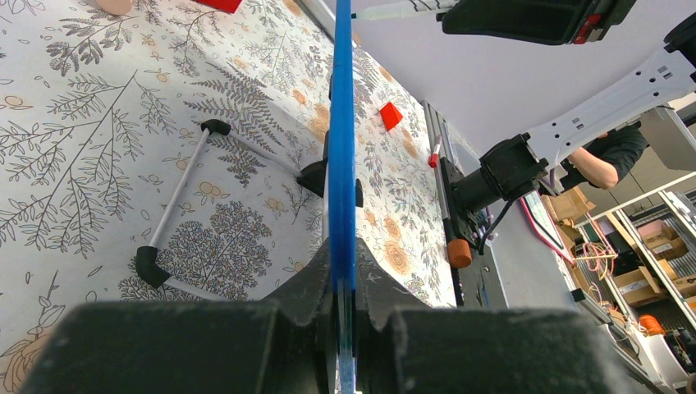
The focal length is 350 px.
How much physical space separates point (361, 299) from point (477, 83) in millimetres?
833

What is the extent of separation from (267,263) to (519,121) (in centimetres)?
80.9

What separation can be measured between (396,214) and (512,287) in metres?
0.292

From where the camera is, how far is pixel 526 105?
837 mm

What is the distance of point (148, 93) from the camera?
0.275 meters

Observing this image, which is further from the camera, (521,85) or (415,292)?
(521,85)

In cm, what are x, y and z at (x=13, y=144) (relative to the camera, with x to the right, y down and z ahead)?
(-18.4, -3.1, 19.1)

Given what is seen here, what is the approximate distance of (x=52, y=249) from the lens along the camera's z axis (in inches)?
7.06

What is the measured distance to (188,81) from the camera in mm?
314

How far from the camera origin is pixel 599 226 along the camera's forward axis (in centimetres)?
392.4

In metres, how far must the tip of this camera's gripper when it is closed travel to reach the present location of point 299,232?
0.168

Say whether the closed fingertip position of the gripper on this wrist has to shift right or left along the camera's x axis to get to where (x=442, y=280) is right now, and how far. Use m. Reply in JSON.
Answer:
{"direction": "right", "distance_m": 0.120}

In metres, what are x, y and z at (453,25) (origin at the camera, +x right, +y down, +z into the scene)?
(0.069, -0.117, 0.234)

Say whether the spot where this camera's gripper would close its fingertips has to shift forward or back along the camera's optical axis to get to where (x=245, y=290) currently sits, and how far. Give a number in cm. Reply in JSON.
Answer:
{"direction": "forward", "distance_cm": 9.6}

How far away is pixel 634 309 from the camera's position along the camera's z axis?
3.598 meters

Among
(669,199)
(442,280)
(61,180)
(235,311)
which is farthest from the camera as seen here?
(669,199)

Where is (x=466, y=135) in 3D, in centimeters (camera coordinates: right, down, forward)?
(30.1, -16.7, 90.7)

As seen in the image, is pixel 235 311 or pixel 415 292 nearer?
pixel 235 311

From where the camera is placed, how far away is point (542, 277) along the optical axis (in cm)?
75.7

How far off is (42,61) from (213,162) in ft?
0.403

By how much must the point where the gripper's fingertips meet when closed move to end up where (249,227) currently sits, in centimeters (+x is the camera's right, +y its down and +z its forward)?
(-7.6, 0.2, 12.7)

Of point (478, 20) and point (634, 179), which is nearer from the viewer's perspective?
point (478, 20)

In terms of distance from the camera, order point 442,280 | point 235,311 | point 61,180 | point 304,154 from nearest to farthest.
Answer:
point 235,311, point 61,180, point 304,154, point 442,280

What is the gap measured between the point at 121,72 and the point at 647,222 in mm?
4841

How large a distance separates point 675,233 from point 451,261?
4.462 m

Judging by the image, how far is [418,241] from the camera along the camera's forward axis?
17.94 inches

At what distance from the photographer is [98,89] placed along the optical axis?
24.6cm
